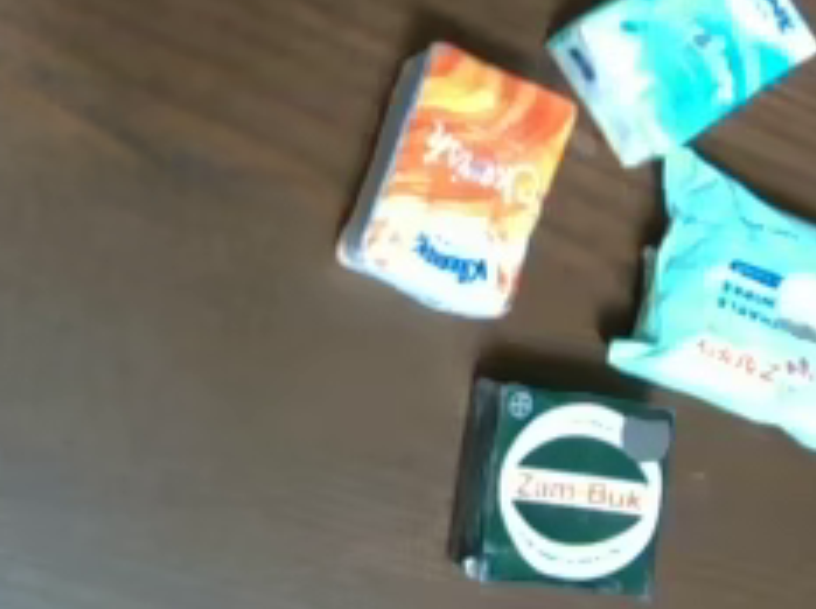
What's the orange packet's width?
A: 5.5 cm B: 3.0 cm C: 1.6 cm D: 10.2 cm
A

